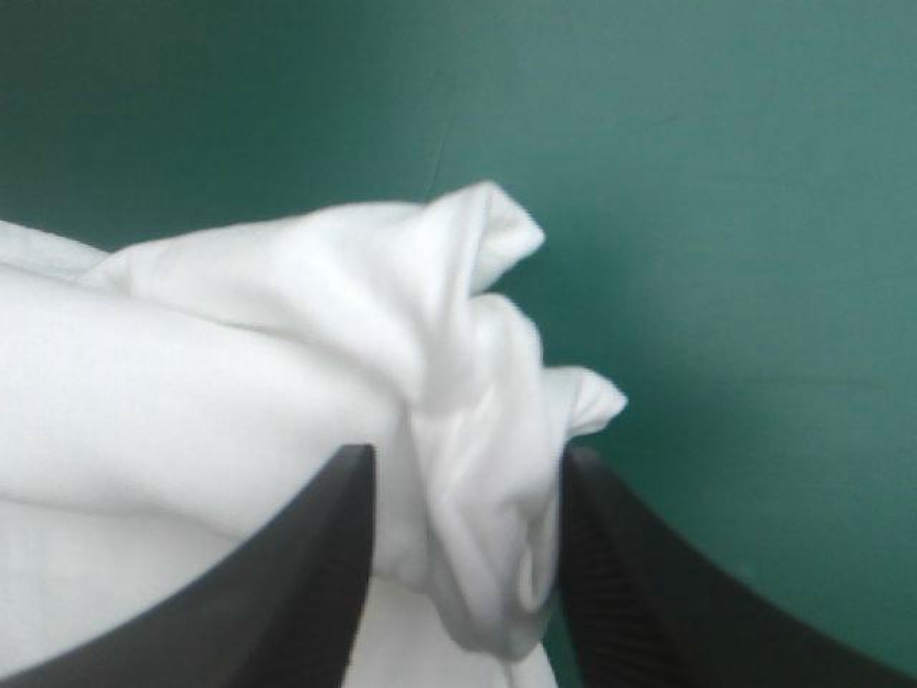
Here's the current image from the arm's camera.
how much to move the arm left or right and up or down so it lines up with the T-shirt at pixel (464, 459)
No need to be exact. Tell me briefly.
Answer: Go 0 millimeters to the right and 7 millimeters up.
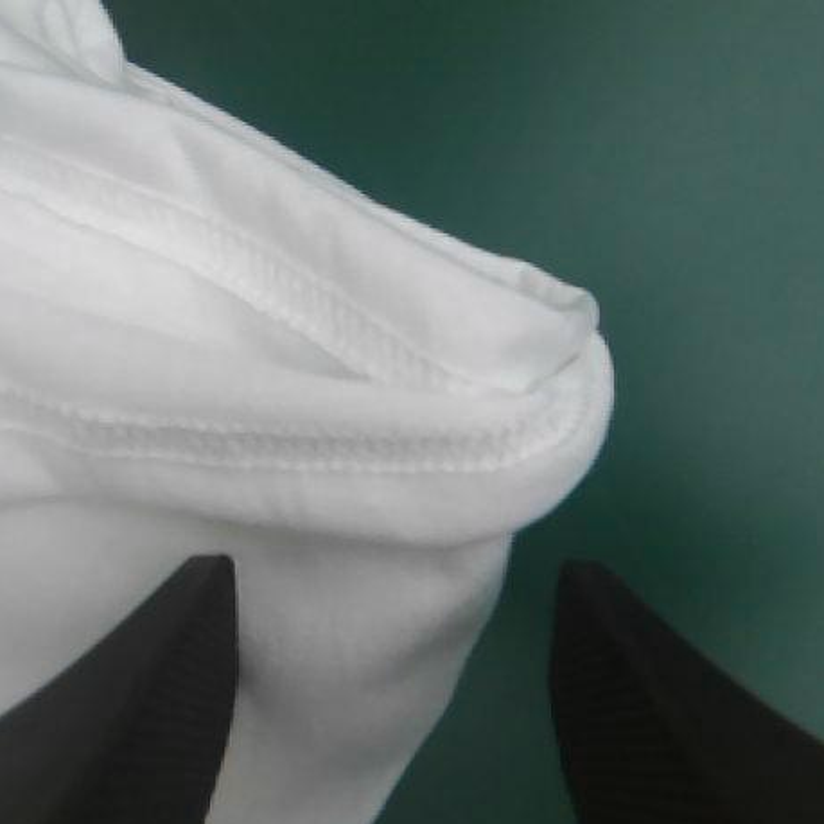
how much to move the arm left or right and up or down so it lines up with the T-shirt at pixel (133, 359)
No need to be exact. Tell me briefly.
Answer: Go 37 millimeters to the left and 33 millimeters up.
